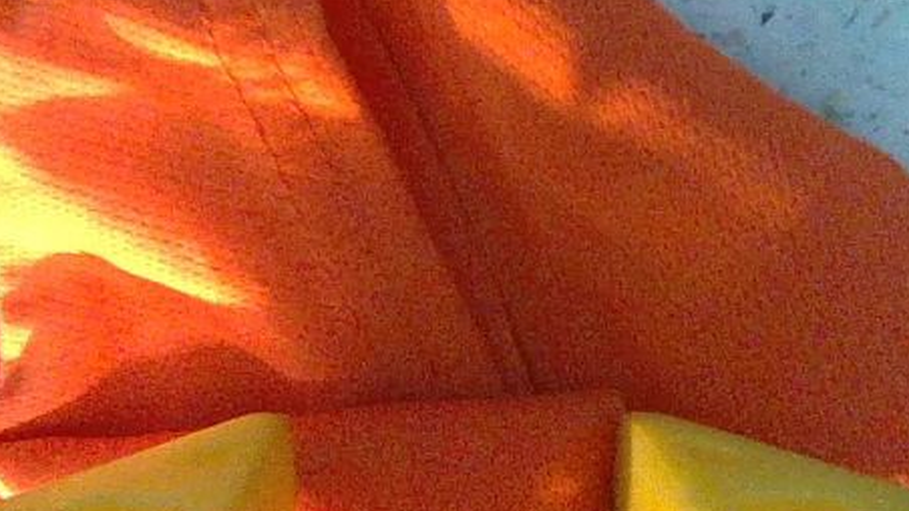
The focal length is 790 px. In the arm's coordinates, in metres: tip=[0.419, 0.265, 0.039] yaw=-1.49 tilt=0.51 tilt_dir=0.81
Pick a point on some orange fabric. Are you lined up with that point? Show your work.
Orange fabric: at (258, 113)
Spot straight below the gripper: (455, 450)
Offset right in the image ≈ -0.026 m
Offset up in the image ≈ 0.040 m
Image right, in the arm's axes = (cos(yaw), sin(yaw)) = (cos(-1.49), sin(-1.49)) = (0.081, -0.997)
Image up, in the arm's axes = (-sin(yaw), cos(yaw)) = (0.997, 0.081)
Move = offset right × image right + offset up × image up = -0.026 × (0.081, -0.997) + 0.040 × (0.997, 0.081) = (0.038, 0.029) m
Goal = tip + move = (0.419, 0.265) + (0.038, 0.029) = (0.457, 0.294) m
Distance to move = √(0.038² + 0.029²) = 0.048 m
Lined up (within 0.02 m)? 0.048 ≥ 0.02, so no
